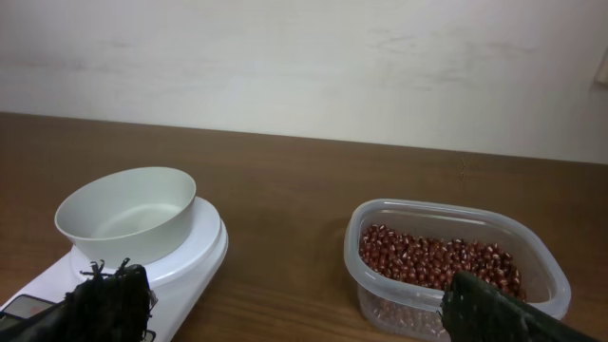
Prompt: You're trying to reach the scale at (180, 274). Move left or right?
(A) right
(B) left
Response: (B)

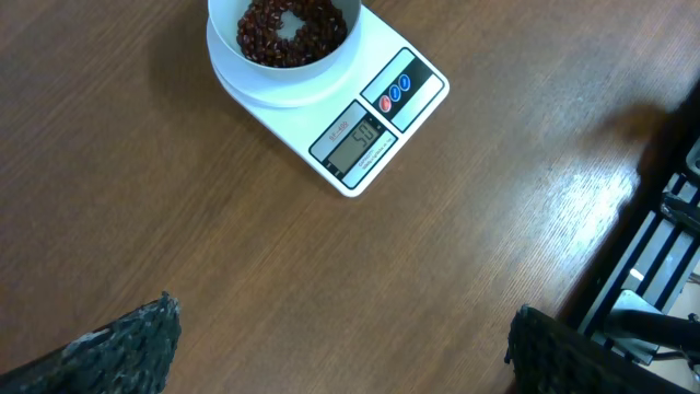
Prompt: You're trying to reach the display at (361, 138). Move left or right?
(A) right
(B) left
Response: (A)

